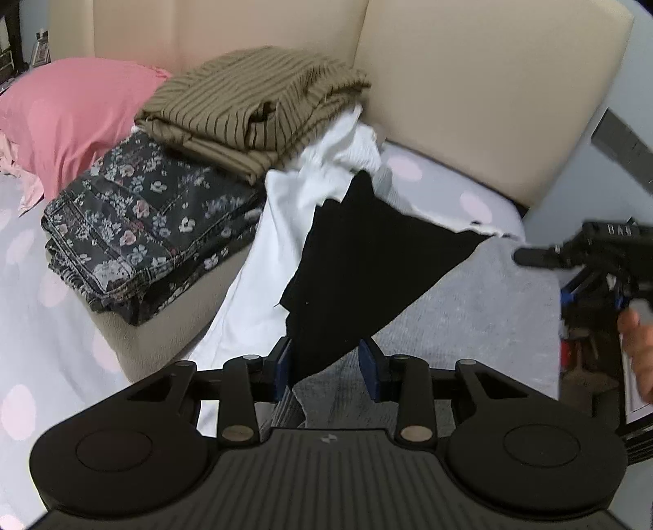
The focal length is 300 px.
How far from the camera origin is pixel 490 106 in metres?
0.45

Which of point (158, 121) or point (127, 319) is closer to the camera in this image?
point (127, 319)

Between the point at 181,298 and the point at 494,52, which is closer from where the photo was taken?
the point at 181,298

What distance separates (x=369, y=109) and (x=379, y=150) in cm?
9.3

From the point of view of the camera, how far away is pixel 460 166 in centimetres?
56.3

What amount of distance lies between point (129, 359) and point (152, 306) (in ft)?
0.19

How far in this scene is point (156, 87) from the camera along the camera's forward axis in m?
0.46

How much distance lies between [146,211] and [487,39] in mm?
577

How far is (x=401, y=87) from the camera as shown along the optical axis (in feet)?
1.63

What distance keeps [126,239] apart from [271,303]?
176 mm

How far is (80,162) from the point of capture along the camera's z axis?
0.36 meters

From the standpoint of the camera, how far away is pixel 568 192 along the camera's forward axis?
0.53 meters

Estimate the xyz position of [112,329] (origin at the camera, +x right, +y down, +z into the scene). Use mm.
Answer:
(-206, 57, 237)

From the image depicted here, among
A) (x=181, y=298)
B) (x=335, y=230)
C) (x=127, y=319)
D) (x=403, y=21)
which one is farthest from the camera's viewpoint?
(x=403, y=21)

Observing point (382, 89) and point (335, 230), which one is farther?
point (382, 89)

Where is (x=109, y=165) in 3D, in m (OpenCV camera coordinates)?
(-0.282, -0.136, 0.307)

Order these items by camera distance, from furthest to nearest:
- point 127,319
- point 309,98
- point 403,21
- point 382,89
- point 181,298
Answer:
1. point 382,89
2. point 403,21
3. point 309,98
4. point 181,298
5. point 127,319

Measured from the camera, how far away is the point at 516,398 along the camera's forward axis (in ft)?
0.21

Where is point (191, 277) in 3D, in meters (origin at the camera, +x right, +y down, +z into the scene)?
(-0.137, 0.007, 0.289)

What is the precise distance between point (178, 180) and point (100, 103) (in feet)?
1.11

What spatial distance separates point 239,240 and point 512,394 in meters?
0.29

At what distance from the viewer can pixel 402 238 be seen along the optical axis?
0.22m

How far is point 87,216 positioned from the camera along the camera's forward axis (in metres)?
0.26
